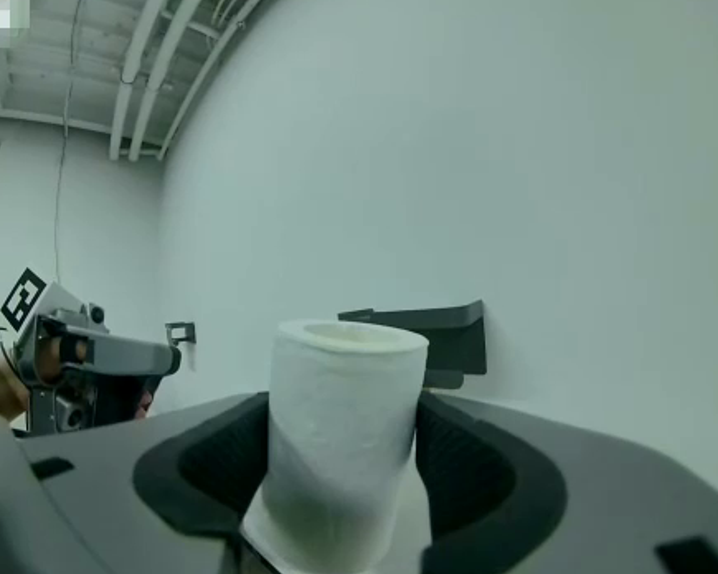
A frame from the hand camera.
From where the camera stands, is point (428, 48) or point (159, 203) closer?

Point (428, 48).

depth of point (184, 111)

48.4 inches.

Of point (359, 198) and point (477, 159), is the latter farther from the camera? True or false?

False.

how far away is point (344, 99) from the camera in this shot

17.4 inches.

Estimate the distance between the camera and point (527, 174).

10.1 inches.

Point (159, 203) from point (184, 111), distance?

34.5 inches.

Please determine how far apart point (344, 99) and point (428, 48) are.

7.7 inches.

Tell me how far it is between point (359, 198) and point (477, 159).

8.0 inches.

